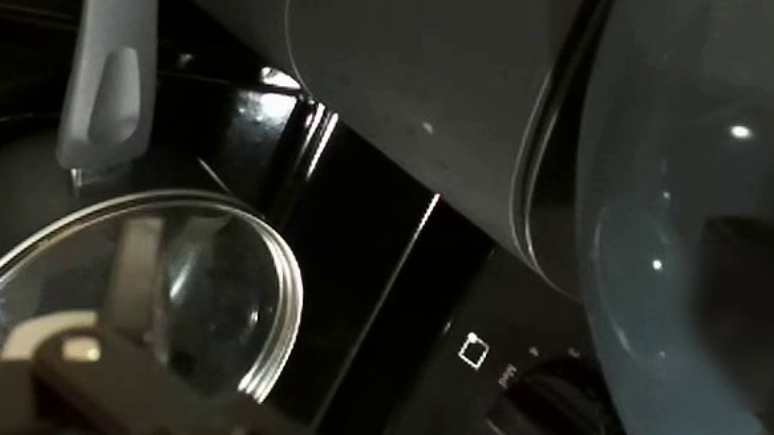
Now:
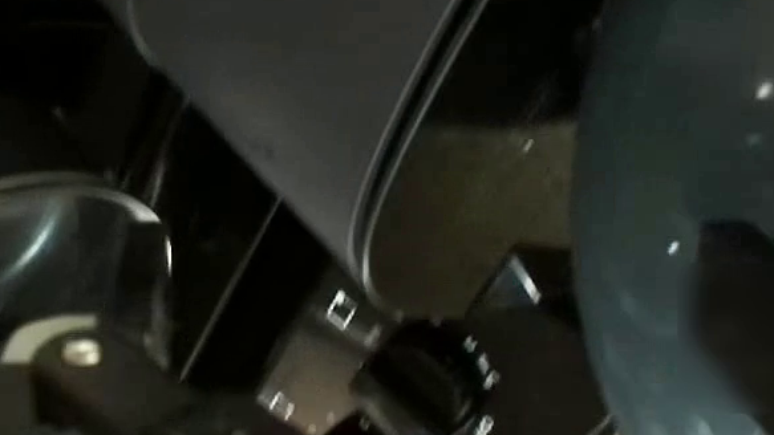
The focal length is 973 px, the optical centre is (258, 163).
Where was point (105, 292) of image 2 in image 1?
[232, 339]
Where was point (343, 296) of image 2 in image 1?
[475, 337]
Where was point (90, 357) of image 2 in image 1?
on the gripper
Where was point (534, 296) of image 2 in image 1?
hidden
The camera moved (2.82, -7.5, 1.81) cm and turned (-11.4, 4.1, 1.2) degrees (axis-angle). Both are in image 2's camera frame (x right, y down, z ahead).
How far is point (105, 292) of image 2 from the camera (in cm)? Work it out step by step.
Match in image 1: (232, 339)
Lens distortion: small
Without the rotation = (232, 339) rotated by (11.4, -4.1, -1.2) degrees = (164, 145)
Disparity in y = 145 - 292 = -147 px
Pixels from centre = 145 - 163 = -18 px
Depth = (focal length * move down - pixels from centre * move ahead) / disparity = (973 * (-7.5) - (-18) * 1.81) / (-147) = (-7297.5 - (-32.58)) / (-147) = -7264.92 / (-147) = 49.4 cm
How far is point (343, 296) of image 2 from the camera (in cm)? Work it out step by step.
Match in image 1: (475, 337)
Lens distortion: small
Without the rotation = (475, 337) rotated by (11.4, -4.1, -1.2) degrees = (402, 137)
Disparity in y = 137 - 296 = -159 px
Pixels from centre = 137 - 163 = -26 px
Depth = (focal length * move down - pixels from centre * move ahead) / disparity = (973 * (-7.5) - (-26) * 1.81) / (-159) = (-7297.5 - (-47.06)) / (-159) = -7250.44 / (-159) = 45.6 cm
